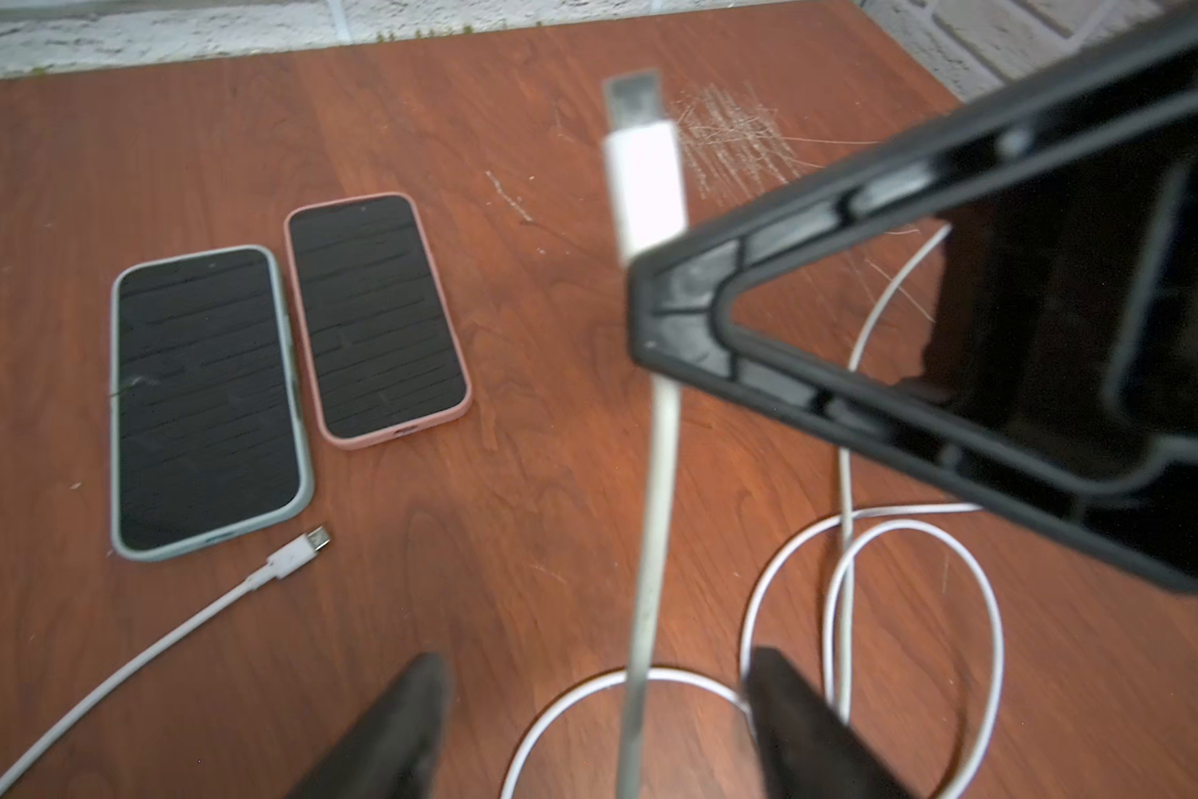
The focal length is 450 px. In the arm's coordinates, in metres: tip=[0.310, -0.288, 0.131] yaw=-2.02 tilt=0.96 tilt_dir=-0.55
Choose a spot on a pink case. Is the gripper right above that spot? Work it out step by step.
Pink case: pixel (375, 317)
Spot straight below the gripper: (565, 656)
Gap right in the image ≈ -0.111 m
Gap up in the image ≈ 0.152 m
Image right, in the arm's axes = (cos(yaw), sin(yaw)) = (cos(-2.02), sin(-2.02)) = (-0.434, -0.901)
Image up, in the arm's axes = (-sin(yaw), cos(yaw)) = (0.901, -0.434)
Move = gap right · image right + gap up · image up = -0.111 · (-0.434, -0.901) + 0.152 · (0.901, -0.434) = (0.185, 0.034) m
Goal = tip + move = (0.310, -0.288) + (0.185, 0.034) = (0.495, -0.254) m
Distance to move = √(0.185² + 0.034²) = 0.188 m
Lined up (within 0.02 m)? 0.188 ≥ 0.02, so no
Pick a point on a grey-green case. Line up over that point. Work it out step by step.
Grey-green case: pixel (206, 401)
Spot straight below the gripper: (565, 656)
Gap right in the image ≈ -0.174 m
Gap up in the image ≈ 0.099 m
Image right, in the arm's axes = (cos(yaw), sin(yaw)) = (cos(-2.02), sin(-2.02)) = (-0.434, -0.901)
Image up, in the arm's axes = (-sin(yaw), cos(yaw)) = (0.901, -0.434)
Move = gap right · image right + gap up · image up = -0.174 · (-0.434, -0.901) + 0.099 · (0.901, -0.434) = (0.165, 0.114) m
Goal = tip + move = (0.310, -0.288) + (0.165, 0.114) = (0.475, -0.174) m
Distance to move = √(0.165² + 0.114²) = 0.201 m
Lined up before the move (within 0.02 m)? 0.201 ≥ 0.02, so no
